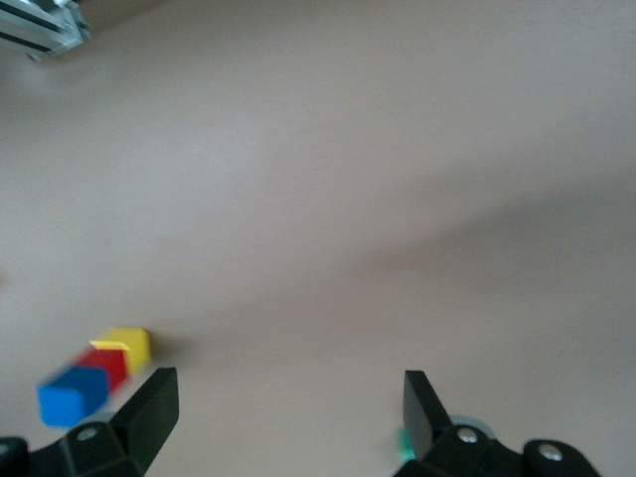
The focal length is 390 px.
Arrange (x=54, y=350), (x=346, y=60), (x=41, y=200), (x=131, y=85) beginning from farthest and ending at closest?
(x=54, y=350) > (x=41, y=200) > (x=131, y=85) > (x=346, y=60)

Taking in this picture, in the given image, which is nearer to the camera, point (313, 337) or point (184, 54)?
point (184, 54)

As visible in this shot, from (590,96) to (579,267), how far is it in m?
0.203

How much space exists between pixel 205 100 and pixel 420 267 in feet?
1.129

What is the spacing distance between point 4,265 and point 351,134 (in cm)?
53.5

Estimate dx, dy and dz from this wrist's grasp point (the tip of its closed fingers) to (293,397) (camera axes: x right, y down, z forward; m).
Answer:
(-0.028, 0.169, 0.394)

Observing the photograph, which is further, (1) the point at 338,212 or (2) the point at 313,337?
(2) the point at 313,337

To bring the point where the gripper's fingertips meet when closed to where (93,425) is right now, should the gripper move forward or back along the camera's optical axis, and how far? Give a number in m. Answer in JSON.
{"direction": "back", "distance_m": 0.052}

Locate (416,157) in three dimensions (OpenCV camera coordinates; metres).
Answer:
(0.117, -0.100, 0.466)

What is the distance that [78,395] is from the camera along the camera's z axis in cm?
42.4

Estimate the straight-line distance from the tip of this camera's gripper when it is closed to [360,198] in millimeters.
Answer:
344

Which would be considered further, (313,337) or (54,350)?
(54,350)

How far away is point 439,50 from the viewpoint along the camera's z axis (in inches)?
17.20

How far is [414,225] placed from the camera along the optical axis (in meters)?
0.485

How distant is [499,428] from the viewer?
537 mm

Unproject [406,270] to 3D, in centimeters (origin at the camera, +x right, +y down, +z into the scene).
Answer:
(11.2, 4.0, 49.9)

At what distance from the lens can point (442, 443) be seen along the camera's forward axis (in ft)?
0.338

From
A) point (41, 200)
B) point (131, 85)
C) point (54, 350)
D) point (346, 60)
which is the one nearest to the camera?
point (346, 60)

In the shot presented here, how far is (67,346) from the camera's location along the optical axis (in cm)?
57.9

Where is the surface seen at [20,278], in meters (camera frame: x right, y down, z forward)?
(-0.441, 0.057, 0.560)

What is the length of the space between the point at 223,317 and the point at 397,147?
0.329 m

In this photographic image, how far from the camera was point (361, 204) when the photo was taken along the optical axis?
485mm

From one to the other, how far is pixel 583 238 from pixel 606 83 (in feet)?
0.586

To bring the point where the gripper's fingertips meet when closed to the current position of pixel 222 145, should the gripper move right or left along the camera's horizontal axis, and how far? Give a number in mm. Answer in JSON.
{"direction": "left", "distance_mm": 114}

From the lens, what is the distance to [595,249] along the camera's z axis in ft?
1.540

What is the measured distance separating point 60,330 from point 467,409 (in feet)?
1.996

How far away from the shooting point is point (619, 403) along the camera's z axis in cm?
51.1
